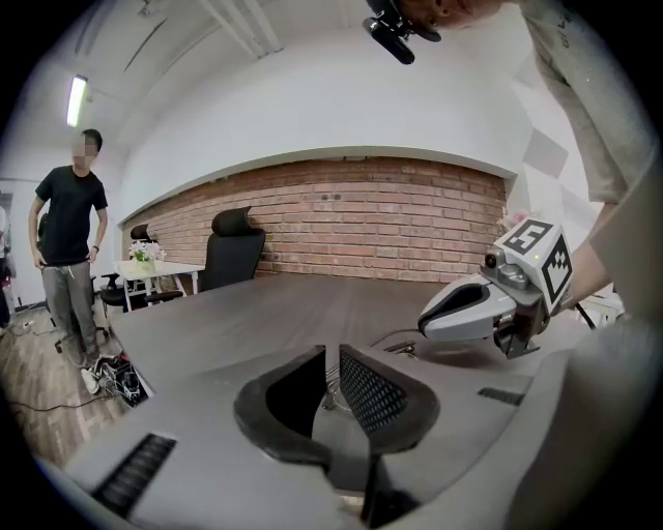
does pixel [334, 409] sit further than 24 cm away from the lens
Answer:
nope
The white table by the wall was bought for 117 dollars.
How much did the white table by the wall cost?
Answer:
117 dollars
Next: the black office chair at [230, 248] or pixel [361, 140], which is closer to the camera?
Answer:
pixel [361, 140]
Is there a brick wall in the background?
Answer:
Yes, there is a brick wall in the background.
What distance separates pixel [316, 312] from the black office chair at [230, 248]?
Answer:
78.7 cm
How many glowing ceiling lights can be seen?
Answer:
There is one glowing ceiling light.
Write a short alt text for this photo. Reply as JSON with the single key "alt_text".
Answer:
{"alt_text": "Fisheye view from a gripper over a dark table, with a brick wall behind, a man in a black T-shirt standing on the left, and another gripper with black-and-white markers on the right."}
